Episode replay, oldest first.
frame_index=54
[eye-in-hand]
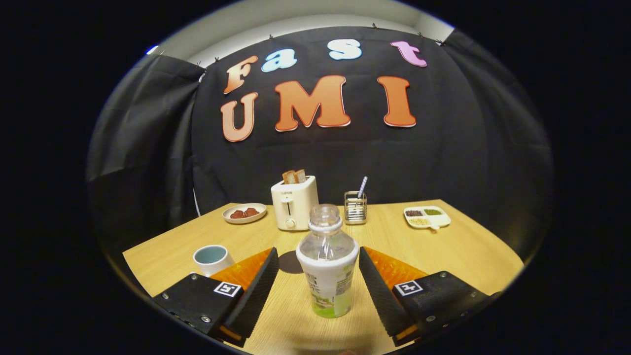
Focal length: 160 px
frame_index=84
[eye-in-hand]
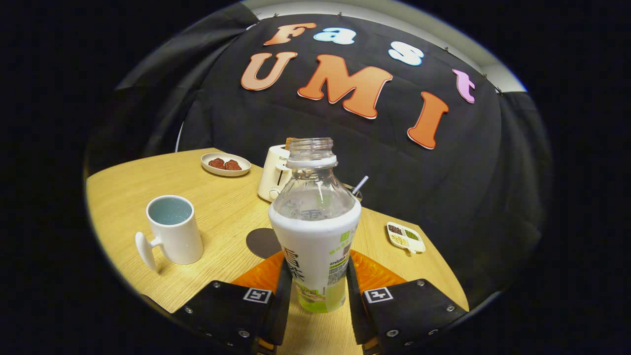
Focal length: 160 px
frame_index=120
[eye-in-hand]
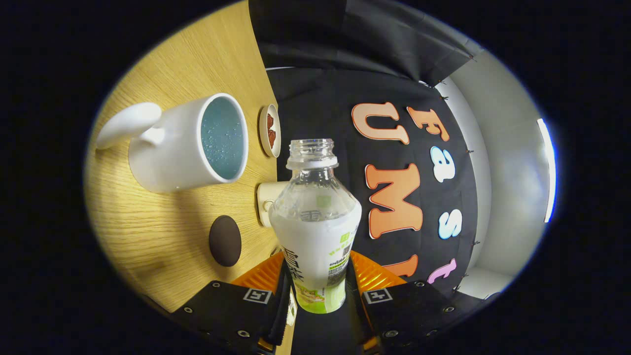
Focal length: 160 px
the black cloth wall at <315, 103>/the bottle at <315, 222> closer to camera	The bottle
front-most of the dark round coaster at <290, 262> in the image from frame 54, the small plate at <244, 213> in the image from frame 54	The dark round coaster
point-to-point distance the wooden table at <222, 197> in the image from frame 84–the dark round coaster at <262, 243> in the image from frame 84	0.19 metres
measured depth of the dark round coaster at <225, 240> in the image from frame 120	0.20 metres
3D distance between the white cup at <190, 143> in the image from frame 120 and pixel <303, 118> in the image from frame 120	0.71 metres
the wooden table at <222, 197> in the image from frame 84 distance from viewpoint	0.35 metres
